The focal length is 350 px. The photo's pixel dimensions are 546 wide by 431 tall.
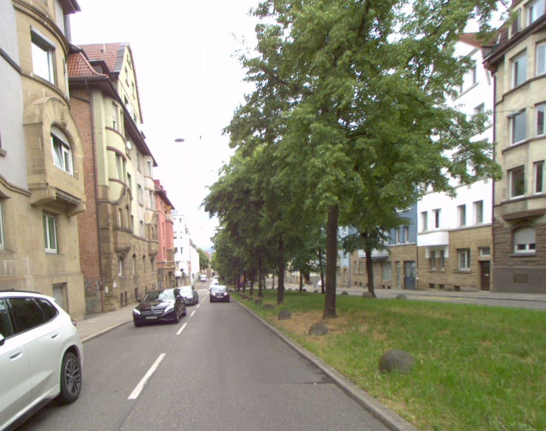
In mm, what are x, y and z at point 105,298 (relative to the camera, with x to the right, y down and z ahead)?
(-10667, 5072, 19949)

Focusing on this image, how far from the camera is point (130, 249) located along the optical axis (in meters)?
23.7

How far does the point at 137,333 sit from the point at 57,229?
21.0ft

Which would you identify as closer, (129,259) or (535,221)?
(535,221)

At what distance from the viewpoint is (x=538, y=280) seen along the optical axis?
22.0m

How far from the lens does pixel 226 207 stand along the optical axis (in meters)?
18.9

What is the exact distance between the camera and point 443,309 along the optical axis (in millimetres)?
9413

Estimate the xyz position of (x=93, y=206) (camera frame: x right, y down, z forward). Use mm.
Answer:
(-11313, -723, 20637)

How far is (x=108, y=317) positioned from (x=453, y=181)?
26294 millimetres

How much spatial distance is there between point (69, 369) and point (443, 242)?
30.4 meters

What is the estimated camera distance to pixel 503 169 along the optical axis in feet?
85.1

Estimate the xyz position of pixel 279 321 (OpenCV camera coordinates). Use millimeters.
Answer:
(105, 2716, 8783)

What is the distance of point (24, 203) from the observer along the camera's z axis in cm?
1123

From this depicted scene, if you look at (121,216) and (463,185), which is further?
(463,185)

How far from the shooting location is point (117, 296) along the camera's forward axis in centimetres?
2091

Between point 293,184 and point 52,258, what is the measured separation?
10.8 metres

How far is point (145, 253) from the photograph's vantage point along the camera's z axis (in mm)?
30798

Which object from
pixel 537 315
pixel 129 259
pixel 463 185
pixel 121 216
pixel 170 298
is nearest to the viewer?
pixel 537 315

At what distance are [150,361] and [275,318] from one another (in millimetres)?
3771

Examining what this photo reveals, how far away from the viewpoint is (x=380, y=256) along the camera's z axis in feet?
132

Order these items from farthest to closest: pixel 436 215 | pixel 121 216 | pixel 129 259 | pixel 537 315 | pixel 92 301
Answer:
pixel 436 215 → pixel 129 259 → pixel 121 216 → pixel 92 301 → pixel 537 315

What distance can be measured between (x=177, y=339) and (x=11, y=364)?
22.6 feet

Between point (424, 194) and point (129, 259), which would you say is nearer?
point (129, 259)
